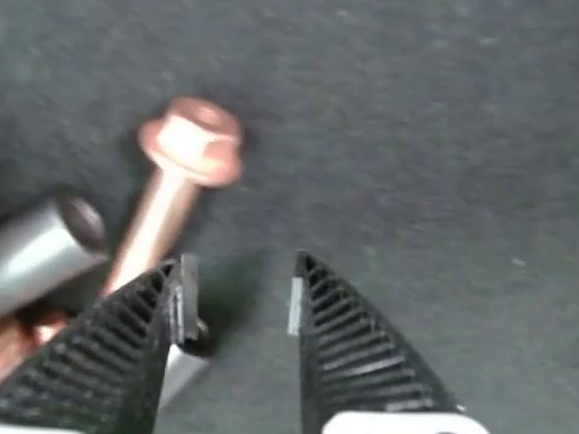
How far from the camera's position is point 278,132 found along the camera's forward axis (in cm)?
14.2

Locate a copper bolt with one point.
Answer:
(167, 202)

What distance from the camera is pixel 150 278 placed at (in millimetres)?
114

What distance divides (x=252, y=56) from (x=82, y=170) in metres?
0.054

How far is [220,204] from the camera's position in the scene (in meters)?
0.151

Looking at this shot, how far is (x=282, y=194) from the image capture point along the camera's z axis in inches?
5.99

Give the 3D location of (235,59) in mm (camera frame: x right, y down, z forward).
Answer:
(-13, -38, 131)

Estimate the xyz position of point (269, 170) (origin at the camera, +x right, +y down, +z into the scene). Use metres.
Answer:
(-0.005, -0.013, 0.148)

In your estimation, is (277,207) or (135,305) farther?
(277,207)

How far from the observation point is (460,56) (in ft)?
0.449

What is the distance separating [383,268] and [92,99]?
0.315ft

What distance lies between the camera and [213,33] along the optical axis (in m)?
0.127

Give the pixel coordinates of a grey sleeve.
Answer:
[15,256]

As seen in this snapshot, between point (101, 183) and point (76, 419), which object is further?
point (101, 183)

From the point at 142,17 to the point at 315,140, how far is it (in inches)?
2.08

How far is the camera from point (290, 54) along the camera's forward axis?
13.2 centimetres

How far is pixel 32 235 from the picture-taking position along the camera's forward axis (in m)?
0.142
